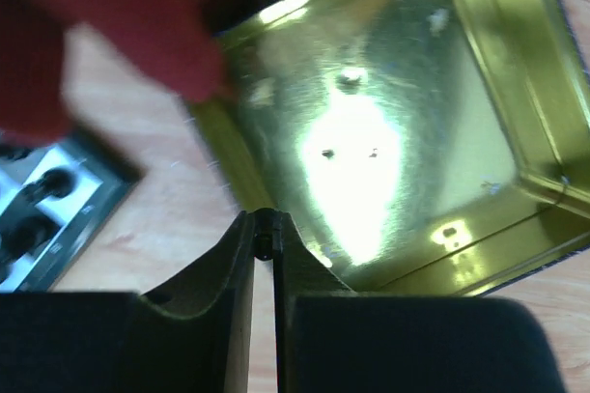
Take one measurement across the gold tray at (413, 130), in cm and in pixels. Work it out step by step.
Real size ≈ 17.1 cm
Edges: (237, 197), (584, 66)
Apparent size = sqrt((584 - 237)^2 + (197 - 66)^2) = 371 px
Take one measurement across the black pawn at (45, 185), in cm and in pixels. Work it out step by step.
Real size ≈ 3.0 cm
Edges: (23, 190), (74, 179)
Apparent size = sqrt((74 - 23)^2 + (190 - 179)^2) = 52 px
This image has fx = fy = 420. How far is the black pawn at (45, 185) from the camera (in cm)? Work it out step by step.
Distance = focal length * real size / apparent size = 420 * 3.0 / 52 = 24.2 cm
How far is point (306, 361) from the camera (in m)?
0.03
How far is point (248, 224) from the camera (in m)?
0.13
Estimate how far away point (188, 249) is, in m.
0.26
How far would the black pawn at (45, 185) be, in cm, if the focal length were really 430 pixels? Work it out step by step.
Distance = focal length * real size / apparent size = 430 * 3.0 / 52 = 24.8 cm
